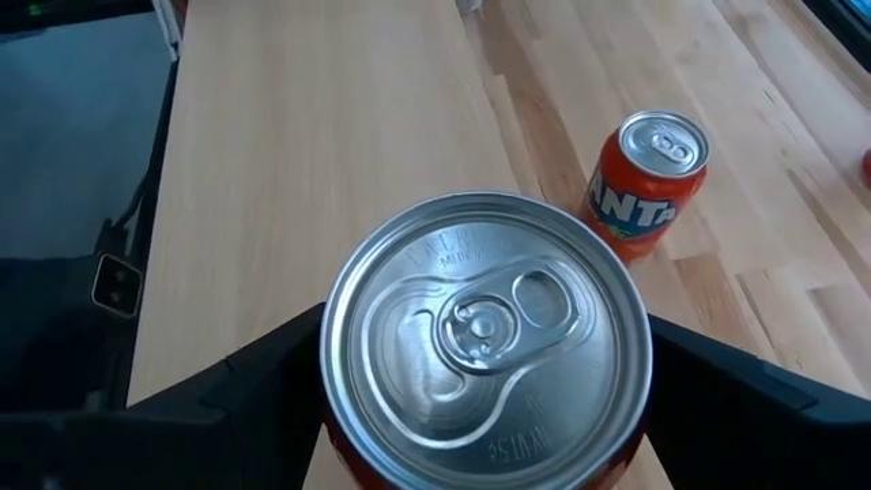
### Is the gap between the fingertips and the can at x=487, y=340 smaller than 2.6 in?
Yes

